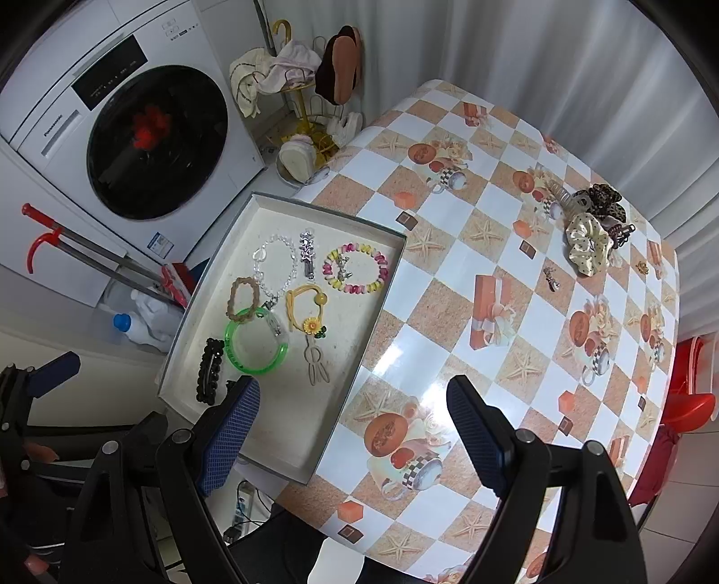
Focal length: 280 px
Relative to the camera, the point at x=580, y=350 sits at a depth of 284 millimetres.
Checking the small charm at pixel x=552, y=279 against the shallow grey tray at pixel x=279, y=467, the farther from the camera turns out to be the small charm.
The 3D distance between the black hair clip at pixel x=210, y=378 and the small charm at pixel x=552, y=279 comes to 464 millimetres.
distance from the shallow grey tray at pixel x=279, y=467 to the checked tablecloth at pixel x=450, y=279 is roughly 296 millimetres
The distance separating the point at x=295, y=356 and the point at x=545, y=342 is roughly 315 millimetres.
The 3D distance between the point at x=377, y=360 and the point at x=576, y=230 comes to 360 millimetres.
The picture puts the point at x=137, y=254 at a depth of 738 millimetres.
